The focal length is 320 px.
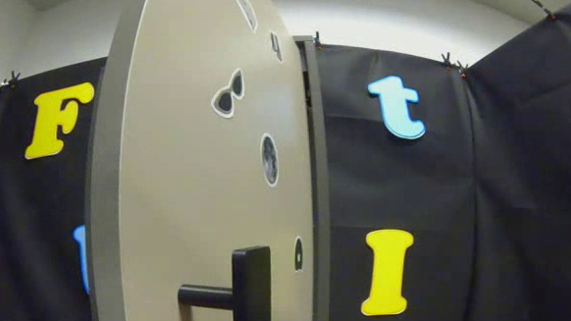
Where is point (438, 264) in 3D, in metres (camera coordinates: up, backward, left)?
(-0.359, -0.937, -0.519)

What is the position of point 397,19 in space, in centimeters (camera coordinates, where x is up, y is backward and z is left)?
(80.1, -132.1, -52.4)

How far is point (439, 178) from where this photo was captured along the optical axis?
1026 millimetres

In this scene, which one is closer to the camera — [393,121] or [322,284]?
[322,284]

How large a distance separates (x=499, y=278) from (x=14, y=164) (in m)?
1.763

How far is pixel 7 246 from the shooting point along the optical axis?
0.765m

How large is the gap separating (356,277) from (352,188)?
0.314 metres

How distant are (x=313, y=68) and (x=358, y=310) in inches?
31.88

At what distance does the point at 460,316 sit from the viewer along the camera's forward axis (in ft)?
2.897

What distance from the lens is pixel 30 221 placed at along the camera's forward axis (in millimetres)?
805

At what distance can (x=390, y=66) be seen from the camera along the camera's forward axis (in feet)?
3.779

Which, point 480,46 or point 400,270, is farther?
point 480,46

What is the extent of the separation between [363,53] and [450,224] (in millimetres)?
768

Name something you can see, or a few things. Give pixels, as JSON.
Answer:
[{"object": "grey cabinet door", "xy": [197, 203]}]

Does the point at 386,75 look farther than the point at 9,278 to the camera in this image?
Yes

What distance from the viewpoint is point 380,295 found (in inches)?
35.11

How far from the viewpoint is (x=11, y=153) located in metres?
0.882

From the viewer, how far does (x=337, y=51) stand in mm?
1147
